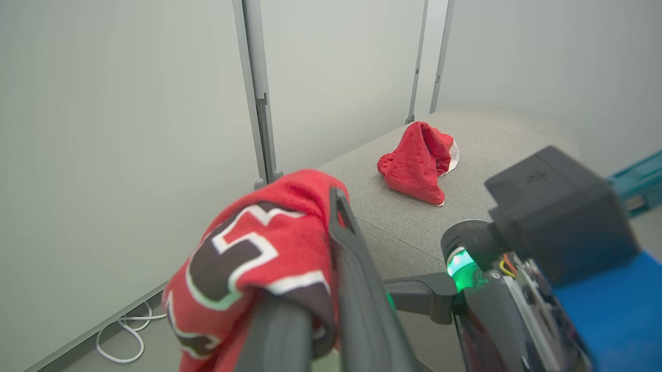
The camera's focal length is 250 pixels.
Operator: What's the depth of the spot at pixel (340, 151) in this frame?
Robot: 1107 mm
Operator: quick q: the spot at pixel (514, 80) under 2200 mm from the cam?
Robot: yes
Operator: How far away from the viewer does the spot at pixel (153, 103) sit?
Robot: 520 mm
